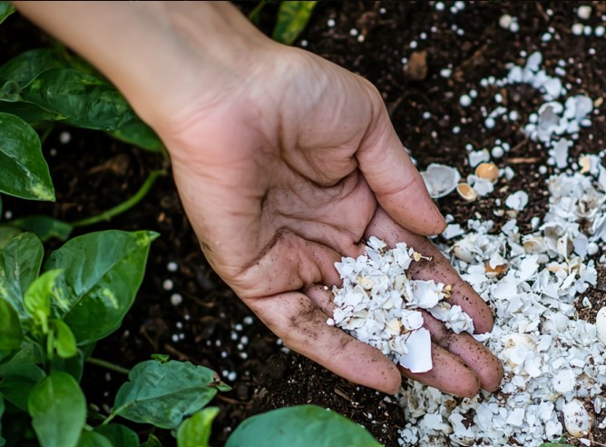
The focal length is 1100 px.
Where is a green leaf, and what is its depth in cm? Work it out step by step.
Location: (165, 392)
Endpoints: (114, 403), (219, 381)
Span in the image = sqrt((219 - 114)^2 + (403 - 381)^2) = 107 px
Physical span: about 5.8 cm
Depth = focal length * physical span / span in the image = 1100 * 5.8 / 107 = 59.6 cm
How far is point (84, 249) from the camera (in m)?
0.597
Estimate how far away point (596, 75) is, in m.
0.776
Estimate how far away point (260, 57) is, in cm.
60.5
